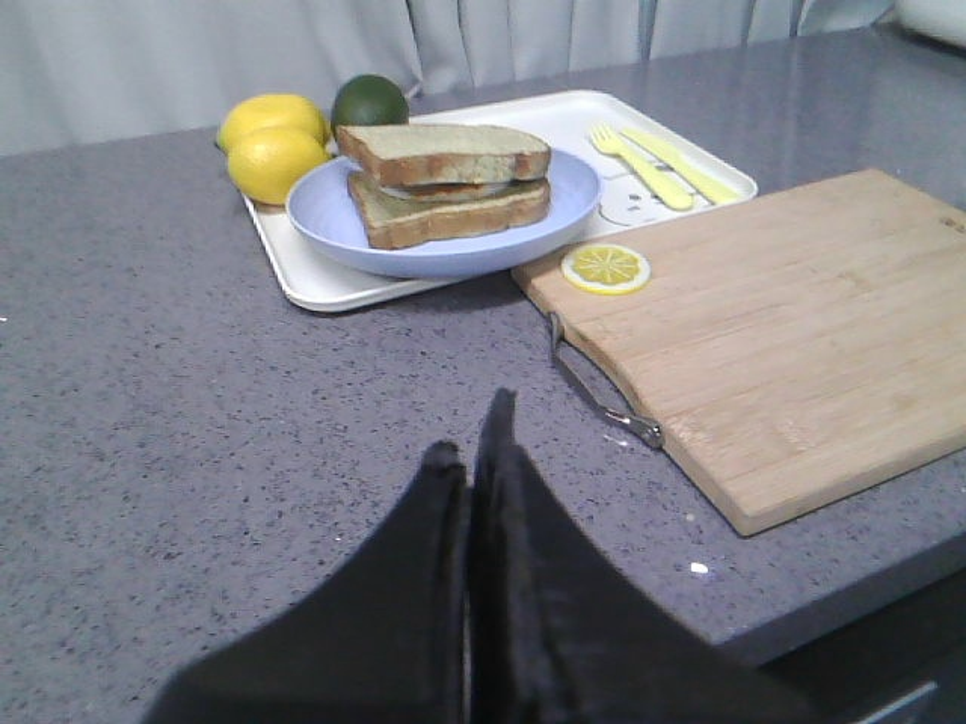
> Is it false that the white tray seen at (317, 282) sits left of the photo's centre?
no
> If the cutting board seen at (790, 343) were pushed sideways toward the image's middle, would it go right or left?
left
